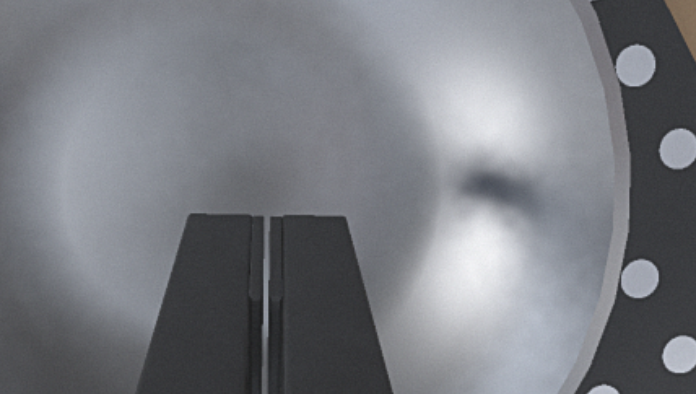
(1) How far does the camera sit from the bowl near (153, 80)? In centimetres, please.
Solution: 12.8cm.
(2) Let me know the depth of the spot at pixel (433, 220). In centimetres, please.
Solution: 14.2cm.
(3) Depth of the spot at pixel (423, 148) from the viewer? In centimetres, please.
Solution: 14.0cm.
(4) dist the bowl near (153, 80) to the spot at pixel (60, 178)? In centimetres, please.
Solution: 2.9cm.
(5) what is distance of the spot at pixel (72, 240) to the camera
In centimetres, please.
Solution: 13.1cm.
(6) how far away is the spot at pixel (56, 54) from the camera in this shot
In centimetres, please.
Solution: 12.2cm.
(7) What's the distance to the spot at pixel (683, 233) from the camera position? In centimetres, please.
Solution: 16.3cm.
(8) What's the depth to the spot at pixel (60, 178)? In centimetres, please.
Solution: 12.8cm.
